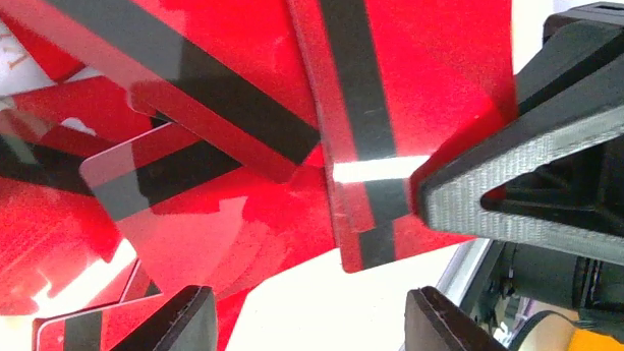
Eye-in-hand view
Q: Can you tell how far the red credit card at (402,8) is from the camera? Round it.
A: Approximately 4 in.
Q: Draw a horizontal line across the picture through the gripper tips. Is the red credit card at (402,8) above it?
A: Yes.
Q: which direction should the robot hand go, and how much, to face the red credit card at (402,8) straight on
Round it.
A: 1 in to the right, 2 in up.
